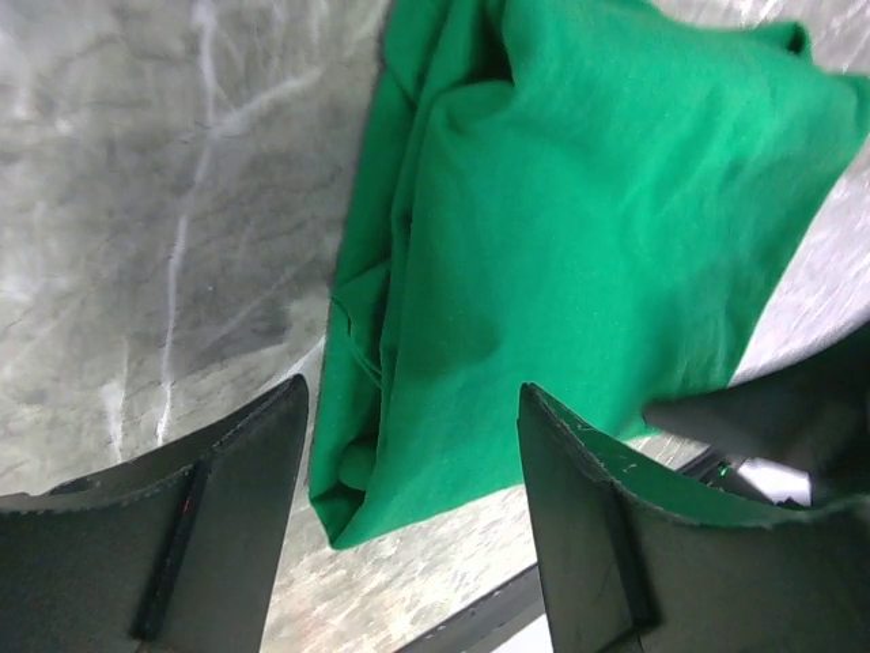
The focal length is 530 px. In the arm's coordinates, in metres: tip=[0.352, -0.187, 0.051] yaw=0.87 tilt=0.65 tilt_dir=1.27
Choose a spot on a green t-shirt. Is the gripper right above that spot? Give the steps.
Green t-shirt: at (596, 177)
Going straight down, the gripper lands at: (395, 375)
Gap right in the picture ≈ 0.072 m
Gap up in the picture ≈ 0.045 m
Picture right, in the arm's axes = (cos(yaw), sin(yaw)) = (cos(0.87), sin(0.87)) = (0.645, 0.764)
Picture up, in the arm's axes = (-sin(yaw), cos(yaw)) = (-0.764, 0.645)
Move = gap right * picture right + gap up * picture up = 0.072 * (0.645, 0.764) + 0.045 * (-0.764, 0.645) = (0.012, 0.084) m
New position = tip + move = (0.352, -0.187) + (0.012, 0.084) = (0.364, -0.103) m
Length of the move = sqrt(0.012^2 + 0.084^2) = 0.085 m
Lined up (within 0.02 m)? 0.085 >= 0.02, so no
